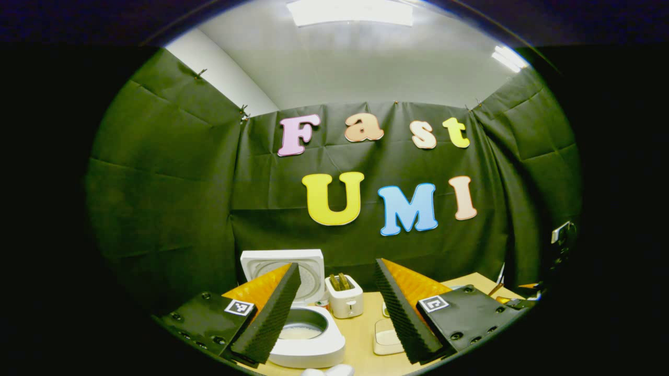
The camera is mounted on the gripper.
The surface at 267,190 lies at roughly 39.7 in from the camera.
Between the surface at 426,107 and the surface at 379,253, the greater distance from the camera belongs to the surface at 426,107.
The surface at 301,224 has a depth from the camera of 37.3 in.
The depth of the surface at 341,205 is 37.9 in.
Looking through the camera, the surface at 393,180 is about 37.6 in away.
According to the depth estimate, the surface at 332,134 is 41.9 in from the camera.
